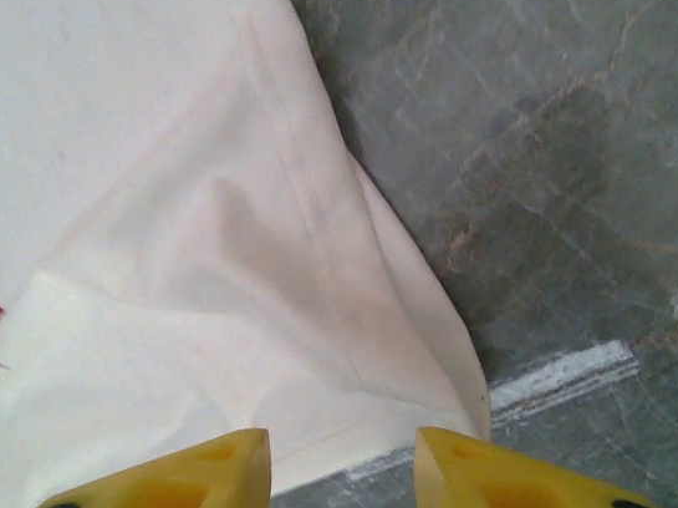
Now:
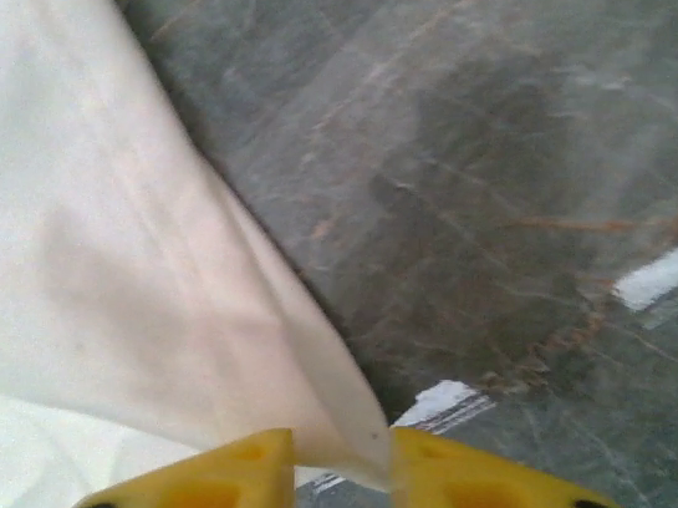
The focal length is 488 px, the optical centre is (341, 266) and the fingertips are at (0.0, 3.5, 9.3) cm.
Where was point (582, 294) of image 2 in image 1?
[675, 306]
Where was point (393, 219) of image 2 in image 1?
[522, 236]
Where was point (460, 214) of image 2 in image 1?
[578, 236]
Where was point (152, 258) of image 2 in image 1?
[308, 249]
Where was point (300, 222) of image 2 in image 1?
[443, 232]
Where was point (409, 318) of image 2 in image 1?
[526, 314]
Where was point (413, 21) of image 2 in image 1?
[554, 87]
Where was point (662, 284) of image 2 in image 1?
out of view
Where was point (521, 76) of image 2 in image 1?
[639, 134]
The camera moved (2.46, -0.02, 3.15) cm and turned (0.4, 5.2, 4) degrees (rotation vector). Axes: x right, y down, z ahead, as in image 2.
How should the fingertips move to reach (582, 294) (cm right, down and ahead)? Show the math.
Same point in image 1: (675, 306)
Lens distortion: small
With the camera's turn undone = (675, 306) rotated by (-0.4, -5.2, -4) degrees = (616, 287)
Parallax in x = 616 − 582 = 34 px
Pixels from centre = 616 − 341 = 275 px
Depth = (focal length × move right − pixels from centre × move ahead) ÷ parallax = (488 × 2.46 − 275 × 3.15) ÷ 34 = (1200.48 − 866.25) ÷ 34 = 334.23 ÷ 34 = 9.8 cm
Right of the camera = (x − centre x) × depth ÷ focal length = (582 − 341) × 9.8 ÷ 488 = 4.8 cm
Down from the camera = (y − centre y) × depth ÷ focal length = (294 − 266) × 9.8 ÷ 488 = 0.6 cm
Offset = (right, down, depth) − fingertips = (4.8, 0.6, 9.8) − (0.0, 3.5, 9.3) = (4.8, -2.9, 0.5) cm
Would the fingertips close on that exact spot? no
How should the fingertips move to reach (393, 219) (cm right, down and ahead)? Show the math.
Same point in image 1: (522, 236)
Lens distortion: small
With the camera's turn undone = (522, 236) rotated by (-0.4, -5.2, -4) degrees = (471, 230)
Parallax in x = 471 − 393 = 78 px
Pixels from centre = 471 − 341 = 130 px
Depth = (focal length × move right − pixels from centre × move ahead) ÷ parallax = (488 × 2.46 − 130 × 3.15) ÷ 78 = (1200.48 − 409.5) ÷ 78 = 790.98 ÷ 78 = 10.1 cm
Right of the camera = (x − centre x) × depth ÷ focal length = (393 − 341) × 10.1 ÷ 488 = 1.1 cm
Down from the camera = (y − centre y) × depth ÷ focal length = (219 − 266) × 10.1 ÷ 488 = -1.0 cm
Offset = (right, down, depth) − fingertips = (1.1, -1.0, 10.1) − (0.0, 3.5, 9.3) = (1.1, -4.5, 0.8) cm
Would the fingertips close on that exact spot? no
